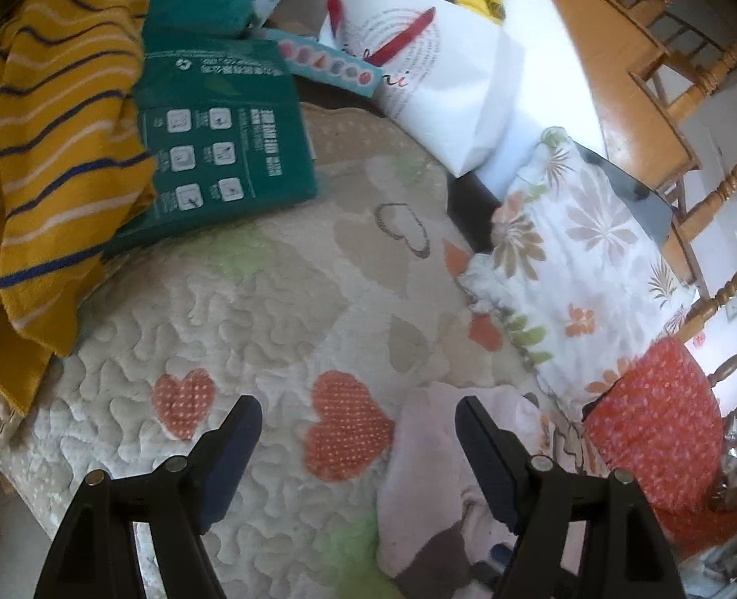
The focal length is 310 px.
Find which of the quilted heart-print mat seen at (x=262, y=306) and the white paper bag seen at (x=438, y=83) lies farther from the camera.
the white paper bag
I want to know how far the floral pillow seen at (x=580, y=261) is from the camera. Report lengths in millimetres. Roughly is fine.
470 mm
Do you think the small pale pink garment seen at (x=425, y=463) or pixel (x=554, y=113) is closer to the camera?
the small pale pink garment seen at (x=425, y=463)
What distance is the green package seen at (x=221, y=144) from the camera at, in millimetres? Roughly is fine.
222 mm
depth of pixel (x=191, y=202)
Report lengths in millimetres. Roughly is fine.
206 mm
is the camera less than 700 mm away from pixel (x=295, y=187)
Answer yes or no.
yes
